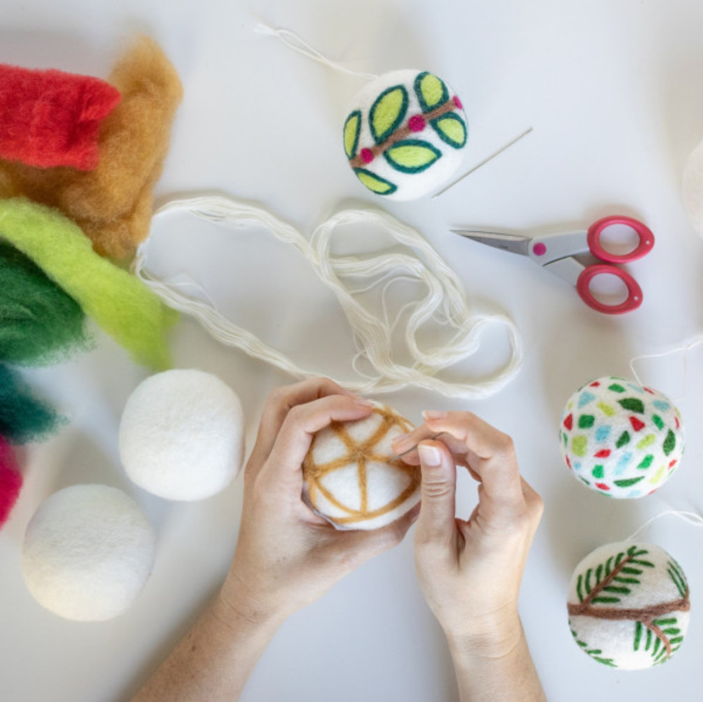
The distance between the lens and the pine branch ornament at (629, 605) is 22.2 inches.
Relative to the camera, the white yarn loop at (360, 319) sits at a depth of 24.0 inches.
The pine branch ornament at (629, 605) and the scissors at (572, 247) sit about 7.4 inches from each other.
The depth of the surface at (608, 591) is 22.5 inches.
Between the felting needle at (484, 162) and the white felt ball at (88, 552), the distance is 11.5 inches.
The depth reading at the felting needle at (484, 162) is 24.4 inches.
